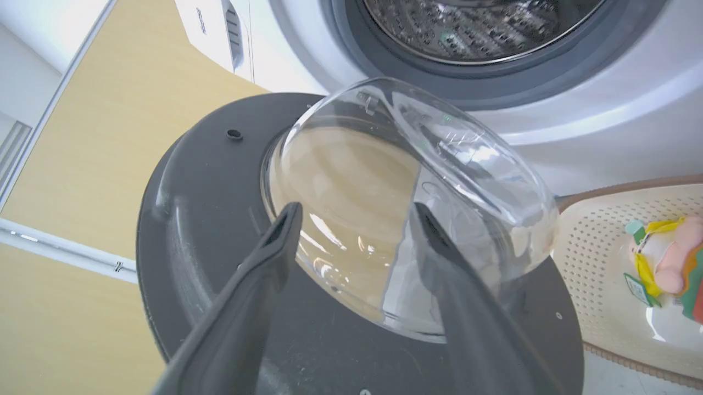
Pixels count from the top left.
> Which object, pixel 595,19 or pixel 281,18, has more distance to the camera?
A: pixel 281,18
B: pixel 595,19
A
> Can you measure pixel 498,113 to pixel 281,18?
A: 217 millimeters
B: 350 millimeters
B
> What is the depth value of pixel 565,137?
A: 1183 millimeters
B: 405 millimeters
C: 692 millimeters
D: 2023 millimeters
B
